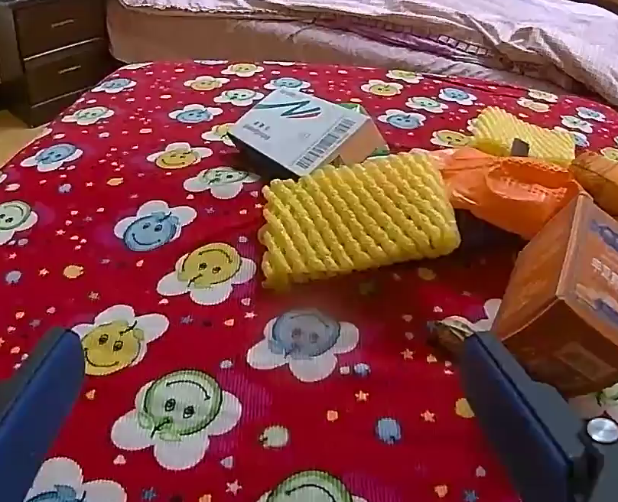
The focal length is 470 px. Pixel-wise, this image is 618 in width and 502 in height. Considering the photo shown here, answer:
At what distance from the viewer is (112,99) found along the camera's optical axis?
1.191ft

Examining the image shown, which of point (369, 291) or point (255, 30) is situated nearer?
point (369, 291)

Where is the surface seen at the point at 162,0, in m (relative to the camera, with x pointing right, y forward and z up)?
(-0.502, 1.405, 0.862)

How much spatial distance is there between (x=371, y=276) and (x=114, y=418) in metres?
0.12

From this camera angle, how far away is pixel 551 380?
14.5 centimetres

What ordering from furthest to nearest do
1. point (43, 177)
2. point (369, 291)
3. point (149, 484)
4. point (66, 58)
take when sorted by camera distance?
point (66, 58), point (43, 177), point (369, 291), point (149, 484)

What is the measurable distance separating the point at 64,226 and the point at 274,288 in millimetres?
116

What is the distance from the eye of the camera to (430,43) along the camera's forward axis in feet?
3.25

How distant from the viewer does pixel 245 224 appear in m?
0.23

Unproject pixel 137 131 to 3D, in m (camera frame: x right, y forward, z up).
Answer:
(-0.122, 0.310, 0.084)

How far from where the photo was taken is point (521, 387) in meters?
0.09

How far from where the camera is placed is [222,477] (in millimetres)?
129

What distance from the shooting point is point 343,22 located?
3.615ft

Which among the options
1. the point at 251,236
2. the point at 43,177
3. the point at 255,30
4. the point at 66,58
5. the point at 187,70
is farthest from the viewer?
the point at 66,58

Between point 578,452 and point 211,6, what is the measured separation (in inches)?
59.48

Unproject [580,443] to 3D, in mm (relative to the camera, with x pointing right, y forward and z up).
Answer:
(48, 68, -35)

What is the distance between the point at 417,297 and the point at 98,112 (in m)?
0.29

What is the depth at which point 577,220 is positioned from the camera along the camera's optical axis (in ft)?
0.46

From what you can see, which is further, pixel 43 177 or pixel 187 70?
pixel 187 70

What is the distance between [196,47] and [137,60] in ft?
1.17

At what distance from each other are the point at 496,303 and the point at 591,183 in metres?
0.10

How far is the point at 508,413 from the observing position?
86mm
